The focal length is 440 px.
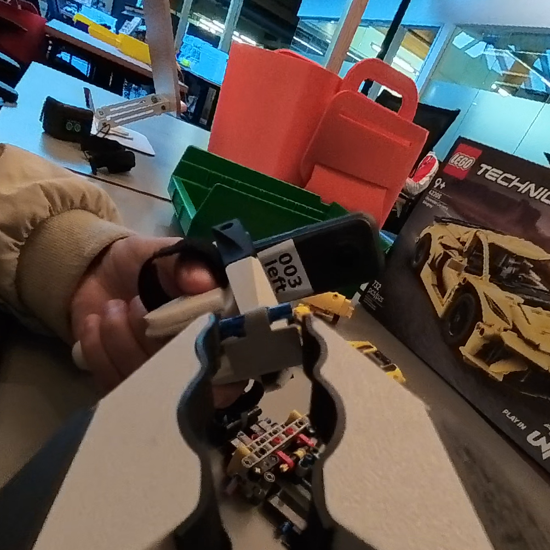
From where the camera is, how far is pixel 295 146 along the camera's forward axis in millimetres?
835

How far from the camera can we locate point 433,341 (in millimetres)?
586

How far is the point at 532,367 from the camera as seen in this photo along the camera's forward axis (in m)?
0.480

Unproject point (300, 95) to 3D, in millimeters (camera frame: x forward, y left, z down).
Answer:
(802, -43, -280)

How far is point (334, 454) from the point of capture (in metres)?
0.078

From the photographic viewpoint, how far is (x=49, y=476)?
0.072m

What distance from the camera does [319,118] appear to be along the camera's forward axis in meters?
0.823

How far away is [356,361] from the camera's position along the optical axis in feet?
0.356

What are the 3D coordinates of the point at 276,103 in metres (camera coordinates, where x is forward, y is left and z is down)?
(0.868, -0.004, -0.290)

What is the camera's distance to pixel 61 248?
0.962 ft

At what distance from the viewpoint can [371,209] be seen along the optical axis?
3.027ft

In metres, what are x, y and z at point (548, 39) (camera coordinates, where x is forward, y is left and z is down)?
(4.986, -2.705, -2.215)
